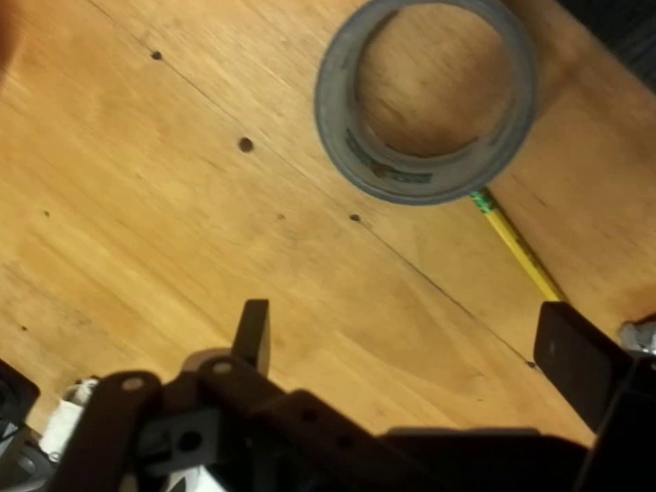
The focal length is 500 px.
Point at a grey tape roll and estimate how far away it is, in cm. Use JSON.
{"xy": [409, 180], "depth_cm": 23.7}
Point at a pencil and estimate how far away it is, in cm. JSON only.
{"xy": [497, 217], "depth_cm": 26.4}
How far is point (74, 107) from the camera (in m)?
0.317
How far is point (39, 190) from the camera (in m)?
0.363
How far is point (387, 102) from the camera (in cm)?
25.7
